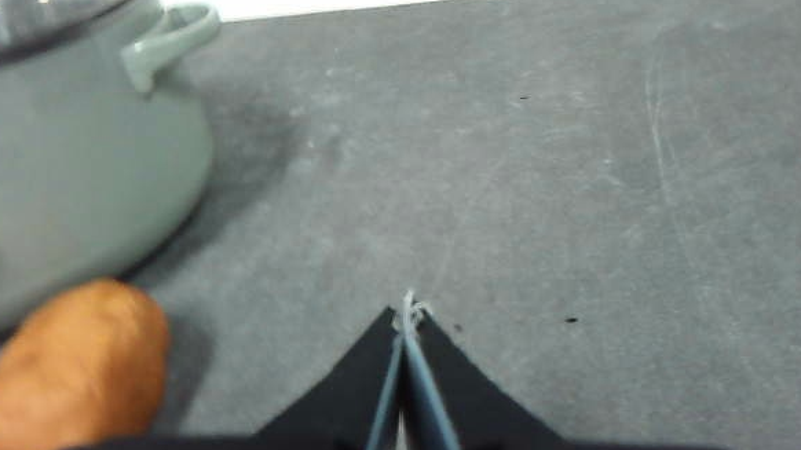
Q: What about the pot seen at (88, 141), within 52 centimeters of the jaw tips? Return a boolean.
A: True
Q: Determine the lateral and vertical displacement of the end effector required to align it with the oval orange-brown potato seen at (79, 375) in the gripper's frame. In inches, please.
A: 4.9 inches left; 2.9 inches down
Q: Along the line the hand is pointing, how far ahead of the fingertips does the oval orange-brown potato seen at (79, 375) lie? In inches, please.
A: 3.5 inches
